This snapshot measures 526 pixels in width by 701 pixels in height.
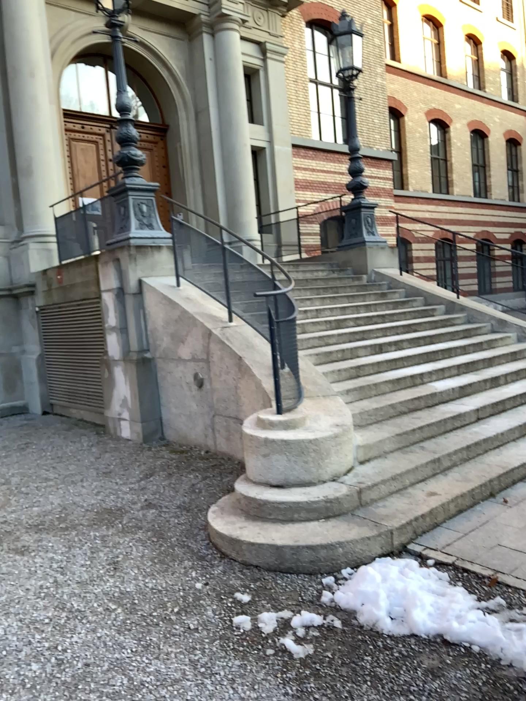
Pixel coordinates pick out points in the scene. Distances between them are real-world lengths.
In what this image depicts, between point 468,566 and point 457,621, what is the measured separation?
1.89 ft

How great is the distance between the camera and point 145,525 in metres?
4.12

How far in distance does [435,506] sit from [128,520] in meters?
2.15

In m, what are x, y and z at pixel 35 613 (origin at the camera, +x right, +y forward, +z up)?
(-1.19, 3.08, -1.43)

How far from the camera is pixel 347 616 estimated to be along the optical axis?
114 inches

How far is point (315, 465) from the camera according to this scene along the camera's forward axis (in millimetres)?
4016

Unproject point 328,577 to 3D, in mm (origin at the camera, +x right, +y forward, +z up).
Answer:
(374, 3262, -1312)

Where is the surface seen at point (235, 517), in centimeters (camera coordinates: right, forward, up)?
(-17, 382, -114)

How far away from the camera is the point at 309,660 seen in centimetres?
260

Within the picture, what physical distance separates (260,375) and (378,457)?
1.20 m

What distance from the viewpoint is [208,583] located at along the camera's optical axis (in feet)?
10.8

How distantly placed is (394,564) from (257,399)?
1972 mm

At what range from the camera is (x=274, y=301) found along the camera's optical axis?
4.24 meters

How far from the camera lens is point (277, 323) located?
13.9 feet

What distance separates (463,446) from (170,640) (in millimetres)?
2882

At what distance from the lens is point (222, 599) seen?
3121 millimetres

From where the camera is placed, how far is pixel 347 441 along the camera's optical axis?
430cm
